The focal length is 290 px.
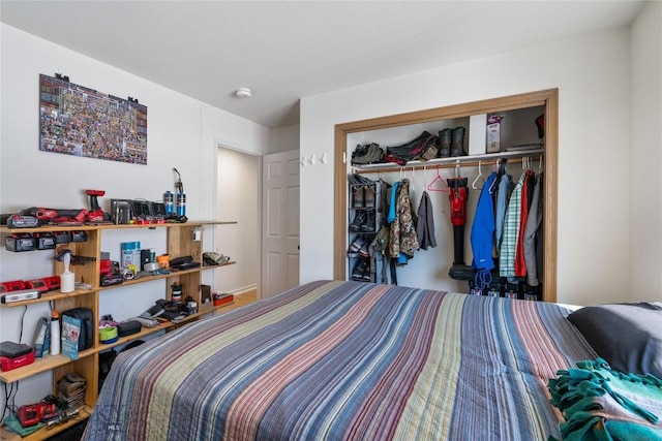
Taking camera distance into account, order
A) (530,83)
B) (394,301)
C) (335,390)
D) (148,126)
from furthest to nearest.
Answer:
(148,126) → (530,83) → (394,301) → (335,390)

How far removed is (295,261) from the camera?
12.1 ft

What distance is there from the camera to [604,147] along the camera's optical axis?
191 cm

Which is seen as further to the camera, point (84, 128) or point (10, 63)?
point (84, 128)

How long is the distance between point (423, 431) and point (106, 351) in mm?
2498

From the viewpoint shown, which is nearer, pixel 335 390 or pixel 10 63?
pixel 335 390

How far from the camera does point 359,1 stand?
65.0 inches

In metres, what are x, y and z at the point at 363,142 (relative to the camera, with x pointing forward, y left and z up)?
(3.27, -0.36, 0.87)

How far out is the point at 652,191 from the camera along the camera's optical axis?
1.61 meters

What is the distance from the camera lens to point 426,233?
276 cm

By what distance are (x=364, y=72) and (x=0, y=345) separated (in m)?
3.13

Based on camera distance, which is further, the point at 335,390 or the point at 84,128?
the point at 84,128

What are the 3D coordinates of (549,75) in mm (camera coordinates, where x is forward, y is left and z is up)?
(2051, -1526, 1010)

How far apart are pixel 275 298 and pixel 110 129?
195 cm

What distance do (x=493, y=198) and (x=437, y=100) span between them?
948mm

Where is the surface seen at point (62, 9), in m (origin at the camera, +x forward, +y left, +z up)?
(1.70, 1.55, 1.22)

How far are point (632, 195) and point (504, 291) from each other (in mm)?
1087

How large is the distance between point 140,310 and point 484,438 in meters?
2.79

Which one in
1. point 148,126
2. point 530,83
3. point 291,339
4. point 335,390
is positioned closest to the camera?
point 335,390

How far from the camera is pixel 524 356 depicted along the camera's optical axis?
41.9 inches

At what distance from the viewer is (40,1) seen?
1636mm

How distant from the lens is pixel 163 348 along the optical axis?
1.11 meters

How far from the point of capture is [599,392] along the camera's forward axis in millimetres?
706
